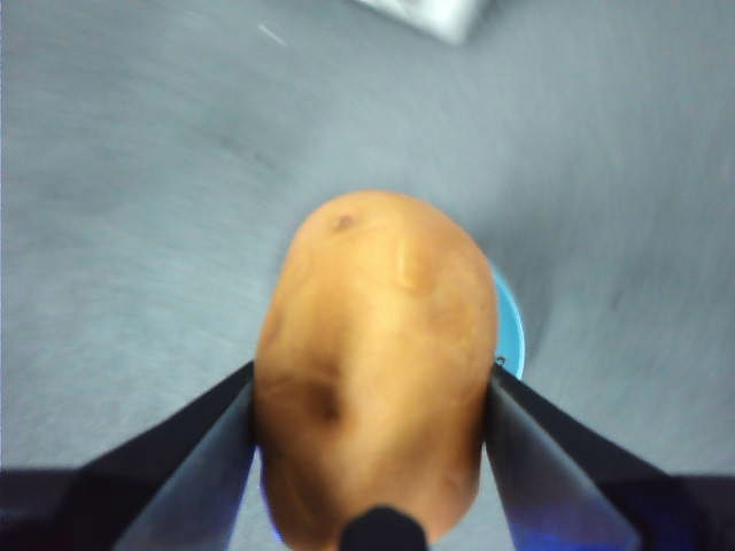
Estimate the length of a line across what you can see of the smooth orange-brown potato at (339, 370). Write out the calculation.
Real size ≈ 5.2 cm
Endpoints: (254, 370), (490, 370)
Apparent size = 490 − 254 = 236 px
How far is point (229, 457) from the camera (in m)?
0.102
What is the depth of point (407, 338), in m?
0.098
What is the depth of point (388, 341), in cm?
9.7
